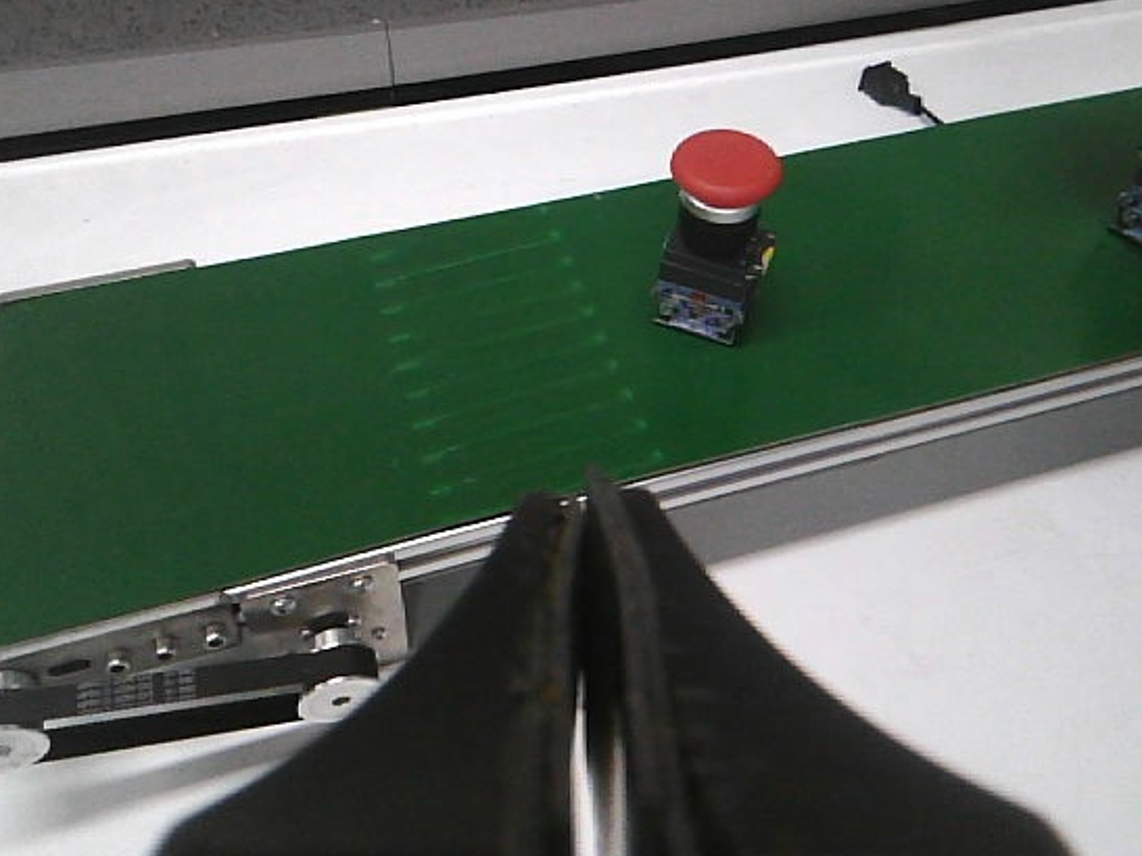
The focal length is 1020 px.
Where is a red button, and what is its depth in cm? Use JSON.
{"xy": [727, 170], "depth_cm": 33.6}
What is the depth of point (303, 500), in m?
0.341
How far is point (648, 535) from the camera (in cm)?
10.6
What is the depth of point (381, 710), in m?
0.073
